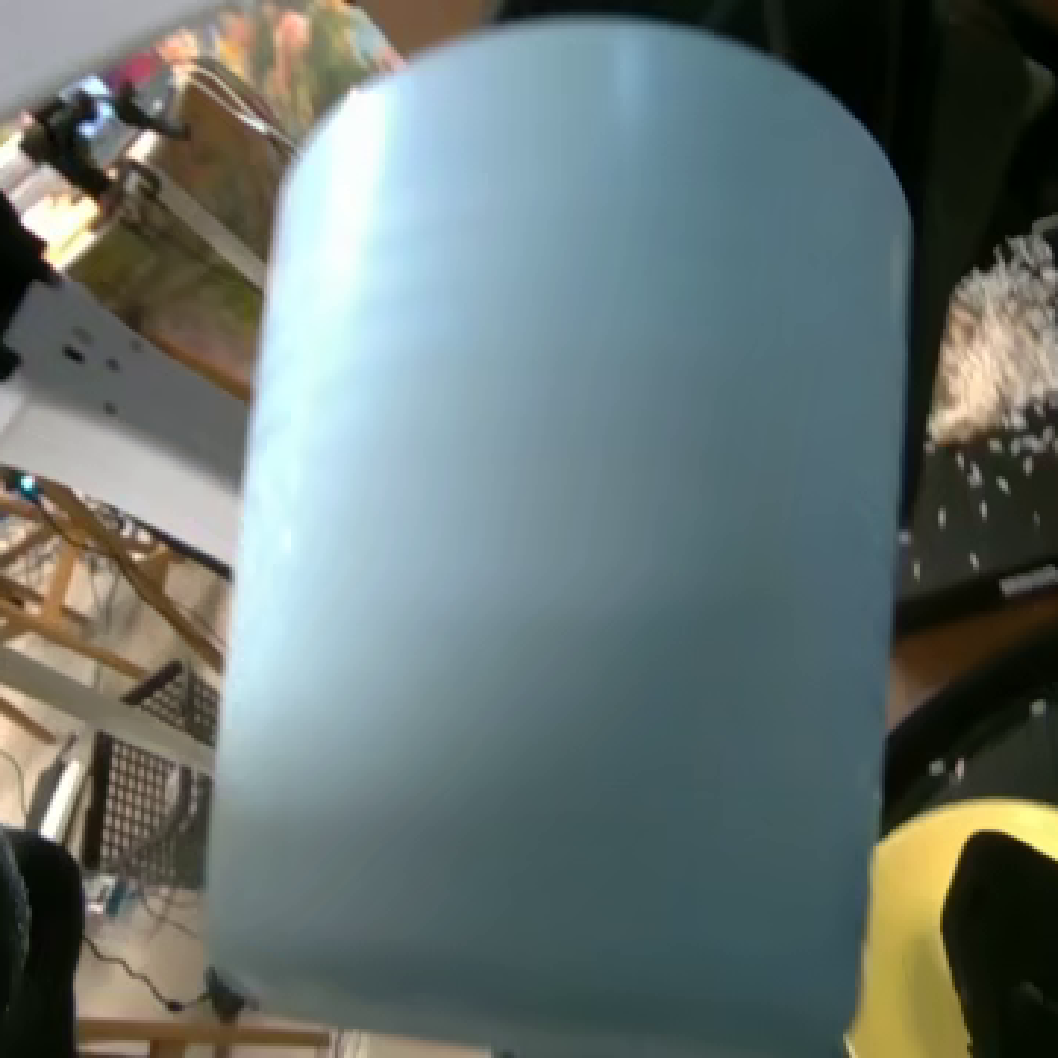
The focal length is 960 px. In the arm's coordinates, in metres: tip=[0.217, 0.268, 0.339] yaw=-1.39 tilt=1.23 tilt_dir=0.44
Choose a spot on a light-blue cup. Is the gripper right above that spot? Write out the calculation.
Light-blue cup: at (553, 733)
Where the gripper would land: (468, 876)
Error right in the picture: about 0.024 m
Error up in the picture: about -0.002 m
Picture right, in the arm's axes = (cos(yaw), sin(yaw)) = (cos(-1.39), sin(-1.39)) = (0.180, -0.984)
Picture up, in the arm's axes = (-sin(yaw), cos(yaw)) = (0.984, 0.180)
Move = error right * picture right + error up * picture up = 0.024 * (0.180, -0.984) + (-0.002) * (0.984, 0.180) = (0.002, -0.024) m
New position = tip + move = (0.217, 0.268) + (0.002, -0.024) = (0.219, 0.244) m
Length of the move = sqrt(0.002^2 + (-0.024)^2) = 0.024 m
Lined up (within 0.02 m)? 0.024 >= 0.02, so no
